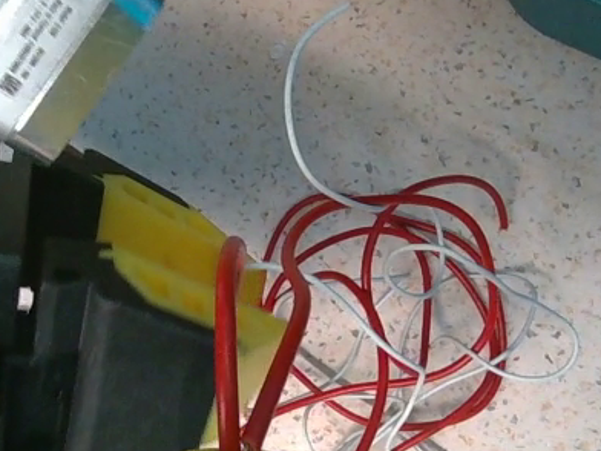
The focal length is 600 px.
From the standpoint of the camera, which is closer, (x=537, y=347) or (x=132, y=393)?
(x=132, y=393)

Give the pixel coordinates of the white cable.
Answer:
(290, 94)

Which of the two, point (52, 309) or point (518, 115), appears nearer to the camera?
point (52, 309)

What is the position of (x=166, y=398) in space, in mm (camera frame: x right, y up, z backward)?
(-32, -41, -139)

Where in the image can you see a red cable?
(229, 333)

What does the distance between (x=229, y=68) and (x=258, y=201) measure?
6.8cm

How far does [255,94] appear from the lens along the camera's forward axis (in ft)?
0.957

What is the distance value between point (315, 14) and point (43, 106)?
0.204m

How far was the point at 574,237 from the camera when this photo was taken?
260 mm

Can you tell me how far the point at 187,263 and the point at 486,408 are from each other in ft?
0.494

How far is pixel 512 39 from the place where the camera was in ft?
0.903

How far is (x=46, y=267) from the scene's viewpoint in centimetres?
12.6

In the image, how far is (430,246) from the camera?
265 mm

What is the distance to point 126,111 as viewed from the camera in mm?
302

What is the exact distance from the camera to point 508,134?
0.886ft

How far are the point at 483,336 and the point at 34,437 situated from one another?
18.3cm

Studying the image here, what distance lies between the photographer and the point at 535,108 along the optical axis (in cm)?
27.0

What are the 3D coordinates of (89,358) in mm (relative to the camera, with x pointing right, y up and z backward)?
(-47, -29, -128)

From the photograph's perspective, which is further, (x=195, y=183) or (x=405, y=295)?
(x=195, y=183)
